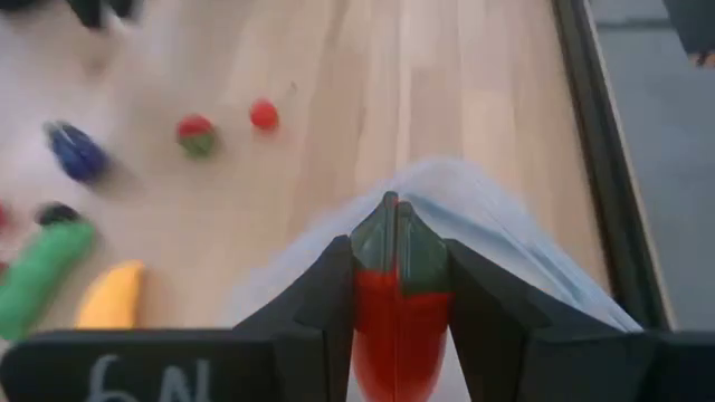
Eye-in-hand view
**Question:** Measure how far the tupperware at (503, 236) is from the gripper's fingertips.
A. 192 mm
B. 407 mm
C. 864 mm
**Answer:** A

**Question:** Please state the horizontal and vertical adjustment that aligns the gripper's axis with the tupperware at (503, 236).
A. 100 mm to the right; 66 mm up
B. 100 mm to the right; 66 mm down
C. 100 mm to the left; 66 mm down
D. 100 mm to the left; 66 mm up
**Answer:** B

